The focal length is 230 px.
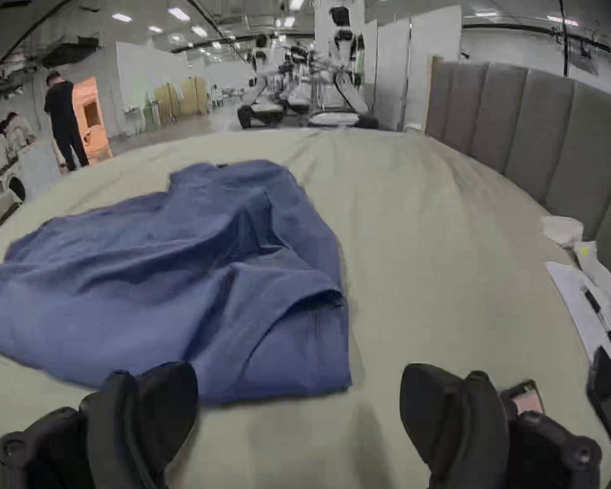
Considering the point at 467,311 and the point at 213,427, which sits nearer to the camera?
the point at 213,427

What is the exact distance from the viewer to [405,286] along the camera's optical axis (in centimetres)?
19.2

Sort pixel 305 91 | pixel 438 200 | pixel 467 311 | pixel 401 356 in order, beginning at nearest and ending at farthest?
pixel 401 356, pixel 467 311, pixel 438 200, pixel 305 91

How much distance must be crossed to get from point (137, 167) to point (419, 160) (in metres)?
0.766

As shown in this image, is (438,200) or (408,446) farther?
(438,200)

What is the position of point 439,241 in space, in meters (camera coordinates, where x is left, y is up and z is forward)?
(-0.159, 0.006, 0.247)

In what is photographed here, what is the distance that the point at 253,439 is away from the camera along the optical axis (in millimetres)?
97

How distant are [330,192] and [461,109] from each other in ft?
2.269

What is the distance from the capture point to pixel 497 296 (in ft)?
0.583

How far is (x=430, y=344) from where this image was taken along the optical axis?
0.146 metres

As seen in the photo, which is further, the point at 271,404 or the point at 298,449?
the point at 271,404

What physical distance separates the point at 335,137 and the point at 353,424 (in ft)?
2.415

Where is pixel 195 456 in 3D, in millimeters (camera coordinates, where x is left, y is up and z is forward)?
(62, -118, 83)

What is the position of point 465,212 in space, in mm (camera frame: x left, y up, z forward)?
(-248, 53, 306)

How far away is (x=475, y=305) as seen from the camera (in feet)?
0.564

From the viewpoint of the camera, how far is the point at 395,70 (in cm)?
256.6

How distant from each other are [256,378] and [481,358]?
0.167m

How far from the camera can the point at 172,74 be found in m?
5.241

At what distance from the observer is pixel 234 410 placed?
0.362ft

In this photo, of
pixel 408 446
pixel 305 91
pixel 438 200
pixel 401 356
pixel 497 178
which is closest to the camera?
pixel 408 446

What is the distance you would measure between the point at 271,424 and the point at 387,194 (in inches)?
12.94

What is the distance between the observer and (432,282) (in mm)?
196

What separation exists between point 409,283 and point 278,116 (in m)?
3.702
